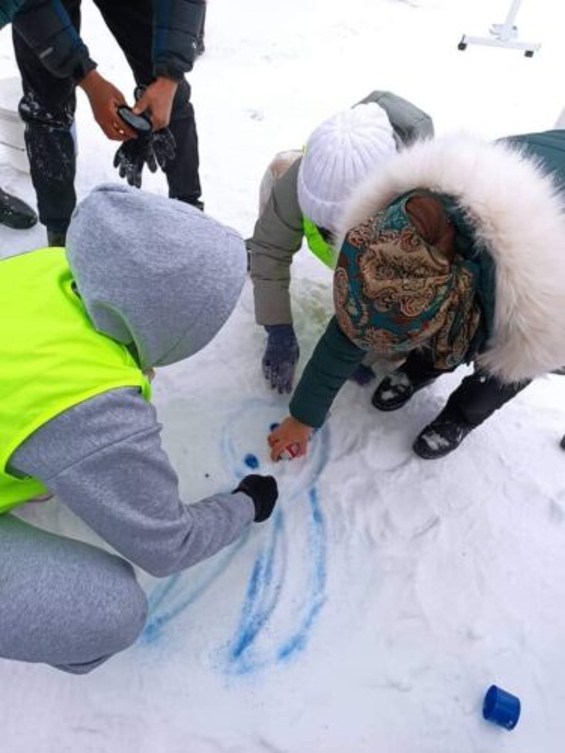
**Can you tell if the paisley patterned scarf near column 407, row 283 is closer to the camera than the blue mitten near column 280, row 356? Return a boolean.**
True

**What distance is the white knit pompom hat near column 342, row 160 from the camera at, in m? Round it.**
Approximately 1.49 m

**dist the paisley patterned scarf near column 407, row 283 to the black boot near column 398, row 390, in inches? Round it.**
Approximately 24 in

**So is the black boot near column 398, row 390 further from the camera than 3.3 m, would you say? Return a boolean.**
False

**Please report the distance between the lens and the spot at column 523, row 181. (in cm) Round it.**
Approximately 127 cm

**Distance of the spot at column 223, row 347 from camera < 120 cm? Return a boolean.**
False

